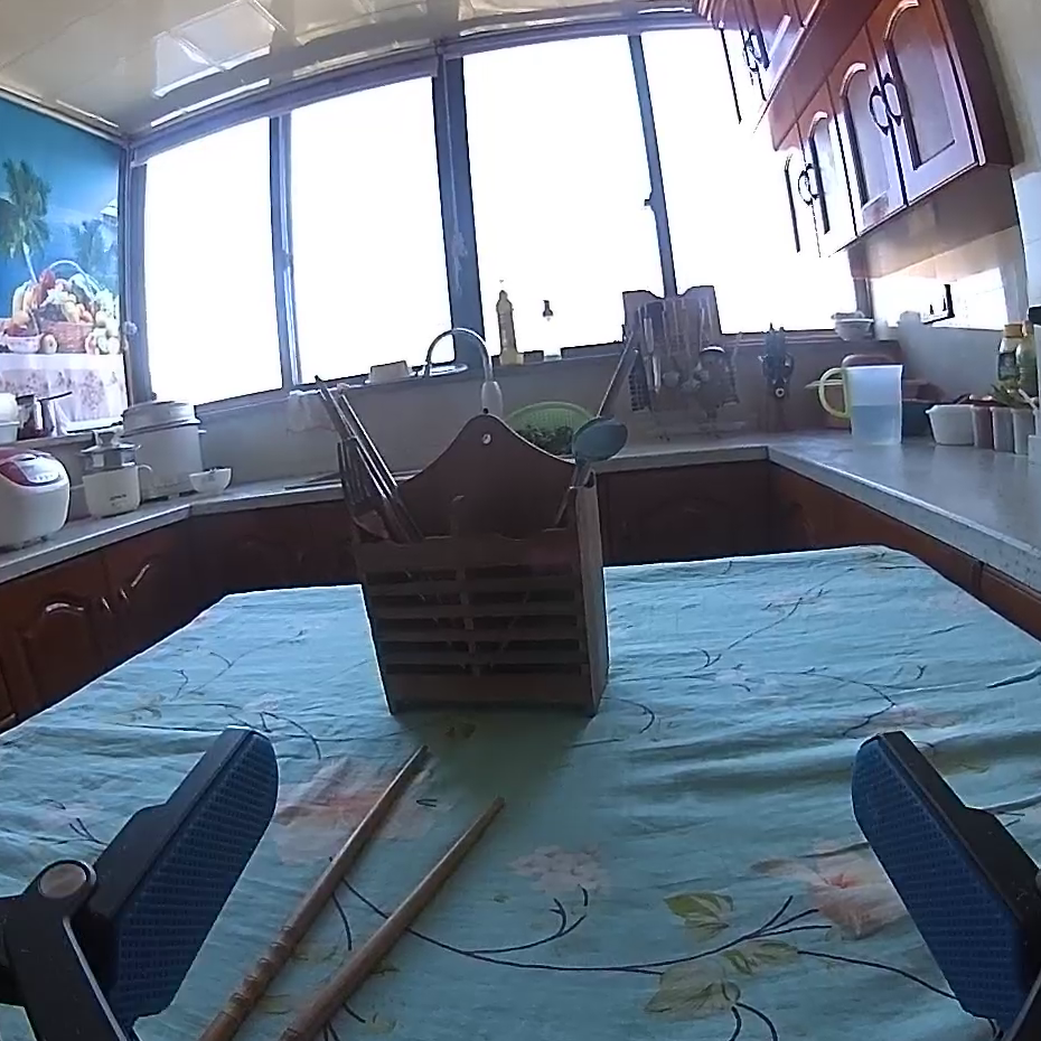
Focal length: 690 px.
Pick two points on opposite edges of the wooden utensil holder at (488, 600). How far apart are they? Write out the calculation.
Actual size ~ 19.0 cm
Edges: (469, 421), (487, 705)
Size in pixels = sqrt((487 - 469)**2 + (705 - 421)**2) = 285 px
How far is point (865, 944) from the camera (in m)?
0.189
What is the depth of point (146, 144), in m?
1.994
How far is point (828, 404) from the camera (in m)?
1.353
